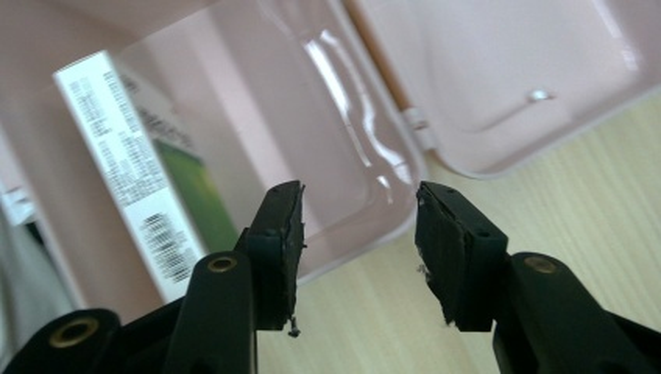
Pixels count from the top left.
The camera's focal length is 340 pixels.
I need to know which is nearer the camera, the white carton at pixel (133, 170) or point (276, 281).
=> point (276, 281)
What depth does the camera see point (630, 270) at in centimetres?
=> 27.3
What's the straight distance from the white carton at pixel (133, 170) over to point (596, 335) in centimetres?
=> 19.1
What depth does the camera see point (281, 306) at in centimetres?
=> 7.7
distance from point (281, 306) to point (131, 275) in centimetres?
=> 13.5
